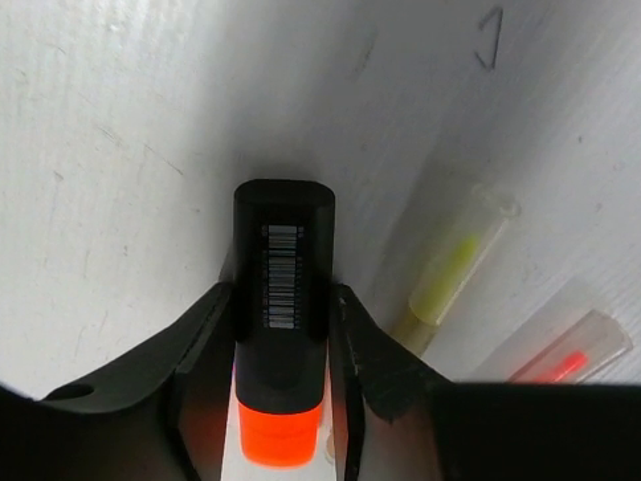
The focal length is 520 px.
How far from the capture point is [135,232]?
13.6 centimetres

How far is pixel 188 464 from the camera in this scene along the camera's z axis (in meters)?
0.078

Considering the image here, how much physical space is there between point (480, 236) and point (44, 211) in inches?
4.48

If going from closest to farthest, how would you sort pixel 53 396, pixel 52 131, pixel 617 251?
pixel 53 396
pixel 52 131
pixel 617 251

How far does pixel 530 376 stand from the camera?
0.560 feet

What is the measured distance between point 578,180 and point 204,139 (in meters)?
0.091

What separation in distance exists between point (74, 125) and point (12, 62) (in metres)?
0.018

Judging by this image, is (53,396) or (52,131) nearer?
(53,396)

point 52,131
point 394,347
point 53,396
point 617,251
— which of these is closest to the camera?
point 53,396

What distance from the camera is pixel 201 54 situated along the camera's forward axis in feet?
0.356

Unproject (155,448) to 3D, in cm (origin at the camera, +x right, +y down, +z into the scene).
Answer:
(-2.0, 2.5, 6.1)

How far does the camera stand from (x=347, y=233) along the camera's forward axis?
0.137 metres

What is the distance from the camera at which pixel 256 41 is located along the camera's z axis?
4.22 inches

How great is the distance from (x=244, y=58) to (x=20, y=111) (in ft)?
0.176

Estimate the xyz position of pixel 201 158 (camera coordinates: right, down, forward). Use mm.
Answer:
(-28, -20, 123)

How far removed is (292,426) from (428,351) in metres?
0.048

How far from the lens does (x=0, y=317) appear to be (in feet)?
0.508

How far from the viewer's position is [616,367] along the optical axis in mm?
171

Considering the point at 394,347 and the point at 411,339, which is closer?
the point at 394,347

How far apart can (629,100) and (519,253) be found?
0.045 m

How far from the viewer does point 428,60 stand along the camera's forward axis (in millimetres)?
110

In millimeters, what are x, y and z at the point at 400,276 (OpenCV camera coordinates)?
(22, 10, 146)

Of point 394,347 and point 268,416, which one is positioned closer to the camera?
point 394,347
